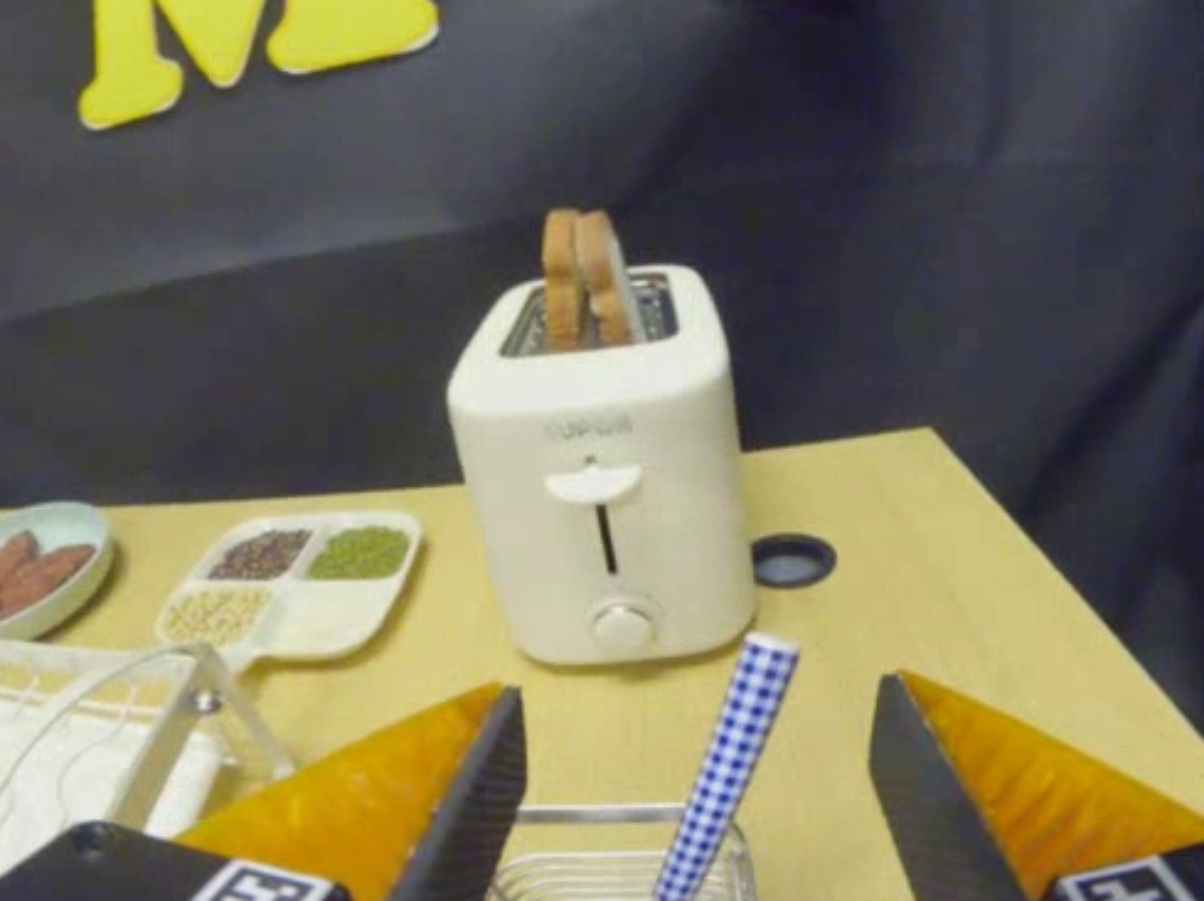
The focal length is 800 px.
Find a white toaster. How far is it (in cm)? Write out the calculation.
Pixel: (599, 424)
Edges: (466, 487), (739, 450)
Size in the image = √((739 - 466)² + (487 - 450)²) = 275 px
Physical size ≈ 11.8 cm
Depth = focal length · physical size / size in the image = 800 · 11.8 / 275 = 34.3 cm
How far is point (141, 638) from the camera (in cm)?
38.4
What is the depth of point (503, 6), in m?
0.563
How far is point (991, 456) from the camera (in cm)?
76.5
